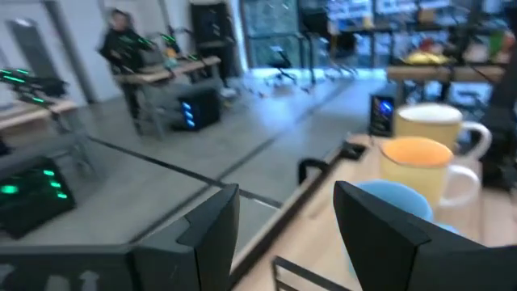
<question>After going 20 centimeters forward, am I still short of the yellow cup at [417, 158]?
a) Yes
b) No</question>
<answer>a</answer>
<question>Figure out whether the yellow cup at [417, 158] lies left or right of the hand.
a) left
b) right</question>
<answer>b</answer>
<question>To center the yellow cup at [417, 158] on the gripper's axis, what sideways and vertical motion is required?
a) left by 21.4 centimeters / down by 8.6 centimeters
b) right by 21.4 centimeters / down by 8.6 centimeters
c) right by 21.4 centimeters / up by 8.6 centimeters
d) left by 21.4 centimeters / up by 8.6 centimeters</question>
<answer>b</answer>
